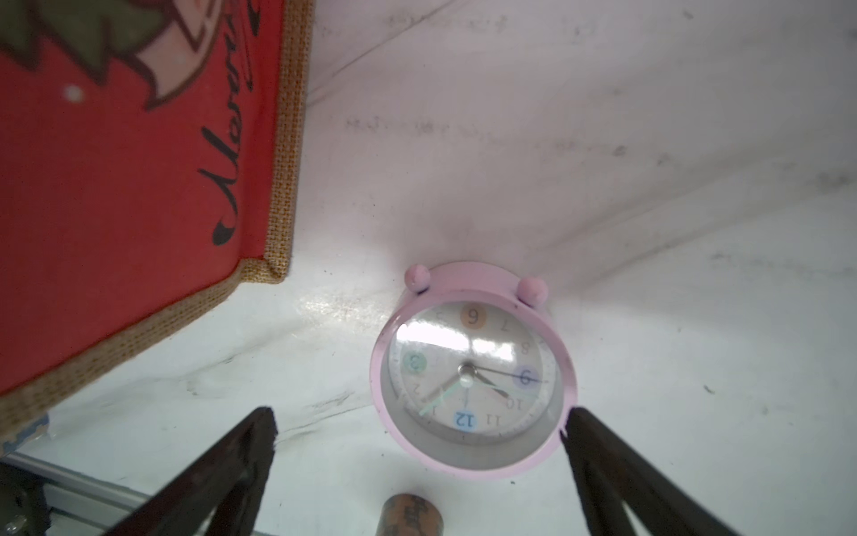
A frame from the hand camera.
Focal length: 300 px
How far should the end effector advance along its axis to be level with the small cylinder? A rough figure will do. 3 centimeters
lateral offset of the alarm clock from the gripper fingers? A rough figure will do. 2 centimeters to the right
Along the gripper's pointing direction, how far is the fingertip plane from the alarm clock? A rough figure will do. 4 centimeters
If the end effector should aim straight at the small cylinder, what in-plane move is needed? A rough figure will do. 0 centimeters to the left, 12 centimeters down
